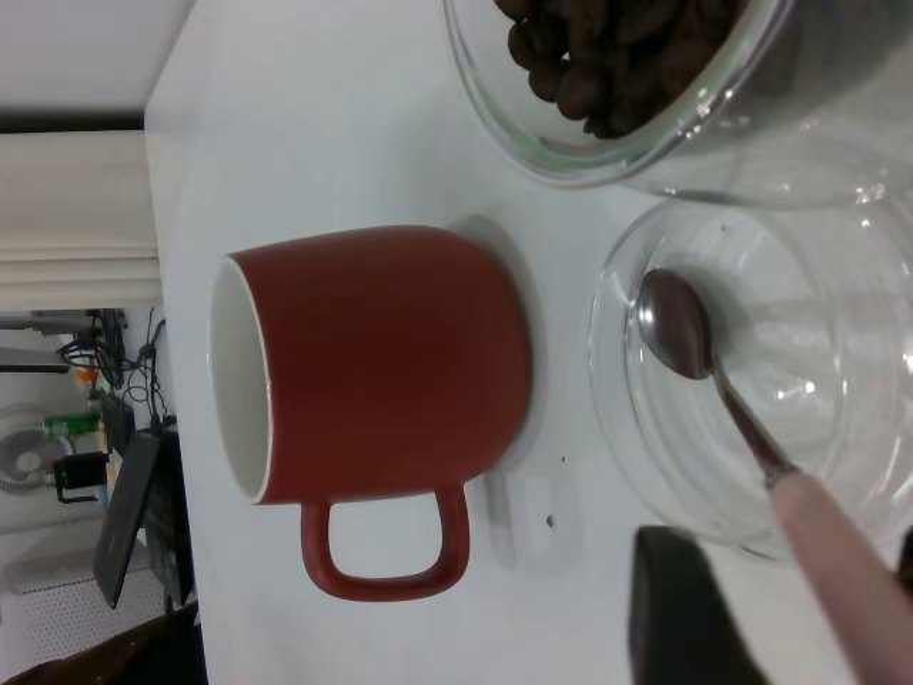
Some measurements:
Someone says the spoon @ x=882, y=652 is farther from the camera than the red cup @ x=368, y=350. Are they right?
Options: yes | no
no
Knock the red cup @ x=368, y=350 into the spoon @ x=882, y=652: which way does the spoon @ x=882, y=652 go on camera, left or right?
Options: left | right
right
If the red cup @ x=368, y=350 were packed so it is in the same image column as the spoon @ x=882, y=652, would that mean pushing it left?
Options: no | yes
no
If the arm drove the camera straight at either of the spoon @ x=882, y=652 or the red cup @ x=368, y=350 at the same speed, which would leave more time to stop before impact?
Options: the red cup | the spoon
the red cup
